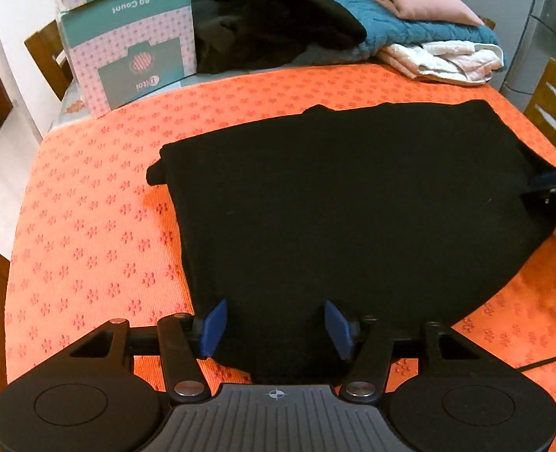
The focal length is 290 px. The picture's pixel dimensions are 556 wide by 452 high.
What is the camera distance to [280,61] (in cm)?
36.8

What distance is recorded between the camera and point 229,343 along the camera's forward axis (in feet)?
0.437

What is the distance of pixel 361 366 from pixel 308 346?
0.070 meters

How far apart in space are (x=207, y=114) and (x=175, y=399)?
294mm

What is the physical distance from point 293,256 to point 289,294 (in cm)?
2.3

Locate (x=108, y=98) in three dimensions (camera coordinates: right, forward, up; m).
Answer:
(-0.208, 0.292, 0.159)

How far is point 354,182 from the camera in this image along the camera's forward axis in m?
0.196

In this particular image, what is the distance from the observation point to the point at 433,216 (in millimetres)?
190

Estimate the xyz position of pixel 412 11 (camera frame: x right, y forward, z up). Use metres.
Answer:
(0.207, 0.323, 0.334)

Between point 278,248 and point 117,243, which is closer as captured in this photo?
point 278,248

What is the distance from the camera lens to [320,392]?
0.060 meters

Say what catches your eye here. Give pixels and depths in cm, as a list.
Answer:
- orange tabletop [86, 205]: 21.8 cm
- black garment [339, 205]: 18.4 cm

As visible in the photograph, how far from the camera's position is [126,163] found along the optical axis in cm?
24.9

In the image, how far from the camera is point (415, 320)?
0.146 metres

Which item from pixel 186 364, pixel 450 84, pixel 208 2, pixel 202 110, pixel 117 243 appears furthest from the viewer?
pixel 450 84

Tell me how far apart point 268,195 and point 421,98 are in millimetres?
312

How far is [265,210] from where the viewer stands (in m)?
0.176
